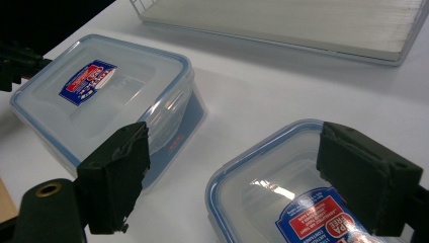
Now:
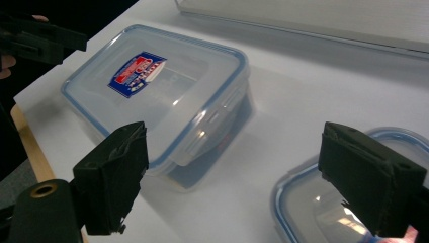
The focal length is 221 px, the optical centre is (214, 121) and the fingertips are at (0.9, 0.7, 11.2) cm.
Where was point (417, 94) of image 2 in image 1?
[343, 91]
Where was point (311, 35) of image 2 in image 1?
[259, 41]
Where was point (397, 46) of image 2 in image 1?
[330, 49]
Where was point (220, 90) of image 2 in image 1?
[164, 93]
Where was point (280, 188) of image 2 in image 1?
[214, 181]
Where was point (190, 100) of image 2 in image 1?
[136, 104]
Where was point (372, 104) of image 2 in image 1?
[308, 101]
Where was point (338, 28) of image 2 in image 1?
[281, 34]
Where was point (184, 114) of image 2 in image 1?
[130, 118]
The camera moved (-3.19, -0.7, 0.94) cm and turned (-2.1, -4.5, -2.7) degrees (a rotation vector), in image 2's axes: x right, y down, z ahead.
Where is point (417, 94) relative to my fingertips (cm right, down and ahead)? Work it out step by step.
Match in image 1: (343, 91)
Lens distortion: small
Without the rotation = (343, 91) rotated by (2.1, 4.5, 2.7) degrees = (370, 88)
Shift in x = 370 - 417 = -47 px
Pixels from centre = 370 - 214 = 156 px
Depth = (focal length * move right - pixels from centre * move ahead) / shift = (221 * (-3.19) - 156 * 0.94) / (-47) = (-704.99 - 146.64) / (-47) = -851.63 / (-47) = 18.1 cm
Right of the camera ~ 16.8 cm
Down from the camera ~ -2.2 cm
From the fingertips = (right, down, depth) - fingertips = (16.8, -2.2, 18.1) - (0.9, 0.7, 11.2) = (15.9, -2.9, 6.9) cm
Between the fingers? no
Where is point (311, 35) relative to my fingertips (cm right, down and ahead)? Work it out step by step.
Match in image 1: (259, 41)
Lens distortion: small
Without the rotation = (259, 41) rotated by (2.1, 4.5, 2.7) degrees = (282, 33)
Shift in x = 282 - 311 = -29 px
Pixels from centre = 282 - 214 = 68 px
Depth = (focal length * move right - pixels from centre * move ahead) / shift = (221 * (-3.19) - 68 * 0.94) / (-29) = (-704.99 - 63.92) / (-29) = -768.91 / (-29) = 26.5 cm
Right of the camera = (x - centre x) * depth / focal length = (311 - 214) * 26.5 / 221 = 11.6 cm
Down from the camera = (y - centre y) * depth / focal length = (35 - 121) * 26.5 / 221 = -10.3 cm
From the fingertips = (right, down, depth) - fingertips = (11.6, -10.3, 26.5) - (0.9, 0.7, 11.2) = (10.7, -11.0, 15.3) cm
Between the fingers? no
